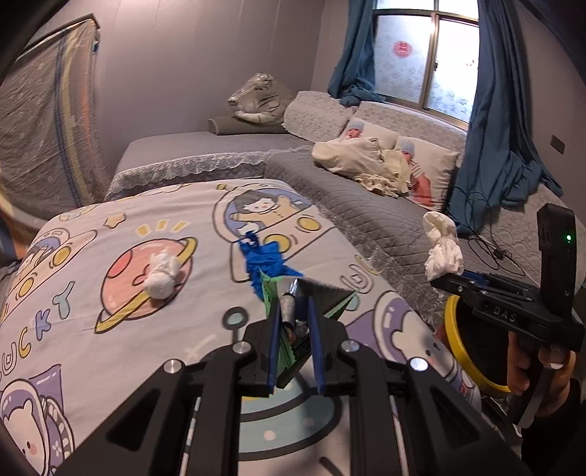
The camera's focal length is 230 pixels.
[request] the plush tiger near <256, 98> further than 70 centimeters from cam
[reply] Yes.
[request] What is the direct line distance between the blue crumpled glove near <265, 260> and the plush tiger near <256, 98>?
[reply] That's roughly 200.2 centimeters.
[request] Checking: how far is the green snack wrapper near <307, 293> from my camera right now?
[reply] I'd estimate 12.2 centimeters.
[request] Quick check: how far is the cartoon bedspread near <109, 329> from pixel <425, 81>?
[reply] That's roughly 223.6 centimeters.
